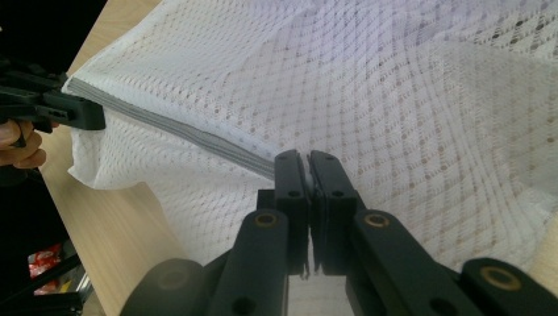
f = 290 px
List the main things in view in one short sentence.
There is a white mesh item with a grey zipper, a light wooden surface, two black grippers and part of a hand.

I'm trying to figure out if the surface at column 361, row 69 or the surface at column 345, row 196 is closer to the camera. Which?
The surface at column 345, row 196

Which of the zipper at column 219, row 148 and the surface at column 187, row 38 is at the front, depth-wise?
The zipper at column 219, row 148

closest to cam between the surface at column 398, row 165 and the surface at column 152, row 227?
The surface at column 398, row 165

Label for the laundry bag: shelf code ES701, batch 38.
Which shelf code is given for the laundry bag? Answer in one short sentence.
The shelf code for the laundry bag is ES701.

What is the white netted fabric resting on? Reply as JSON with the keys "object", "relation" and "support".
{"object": "white netted fabric", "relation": "on", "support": "light wooden surface"}

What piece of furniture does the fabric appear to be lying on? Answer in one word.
Table

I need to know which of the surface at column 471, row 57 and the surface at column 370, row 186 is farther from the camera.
The surface at column 471, row 57

